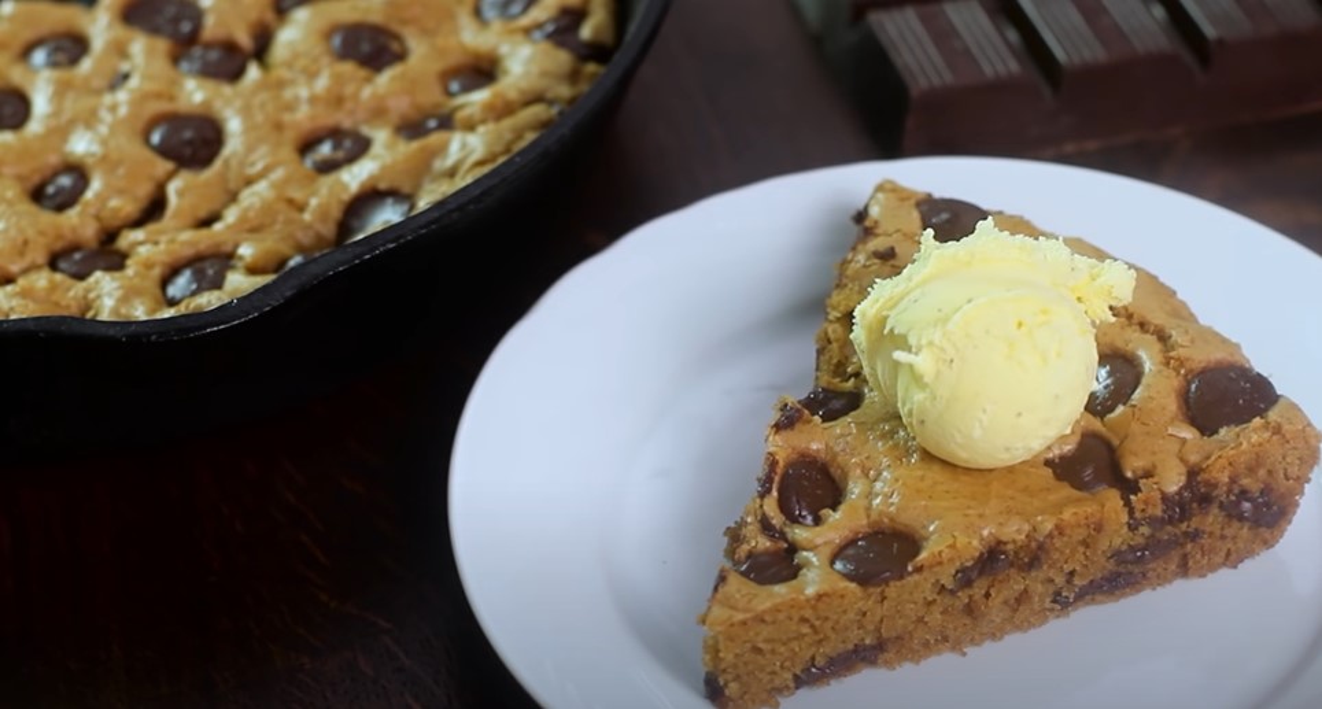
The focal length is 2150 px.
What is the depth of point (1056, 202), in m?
0.37
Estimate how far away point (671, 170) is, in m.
0.41
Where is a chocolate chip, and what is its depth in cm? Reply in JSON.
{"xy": [1228, 398], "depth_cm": 32.8}
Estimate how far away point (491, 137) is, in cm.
37.3
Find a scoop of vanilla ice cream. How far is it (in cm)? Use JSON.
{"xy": [988, 343], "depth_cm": 31.3}
